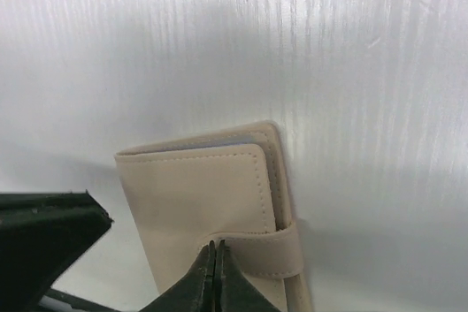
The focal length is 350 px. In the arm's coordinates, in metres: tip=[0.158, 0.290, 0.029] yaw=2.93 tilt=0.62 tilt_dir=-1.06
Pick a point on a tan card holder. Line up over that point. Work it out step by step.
Tan card holder: at (201, 189)
Going straight down, the gripper lands at: (235, 236)
Offset right in the picture ≈ -0.011 m
Offset up in the picture ≈ 0.026 m
Picture right, in the arm's axes = (cos(yaw), sin(yaw)) = (cos(2.93), sin(2.93)) = (-0.978, 0.210)
Picture up, in the arm's axes = (-sin(yaw), cos(yaw)) = (-0.210, -0.978)
Move = offset right × picture right + offset up × picture up = -0.011 × (-0.978, 0.210) + 0.026 × (-0.210, -0.978) = (0.005, -0.028) m
Target = tip + move = (0.158, 0.290) + (0.005, -0.028) = (0.163, 0.262) m
Length of the move = √(0.005² + (-0.028)²) = 0.028 m
Already lined up (within 0.02 m)? 0.028 ≥ 0.02, so no
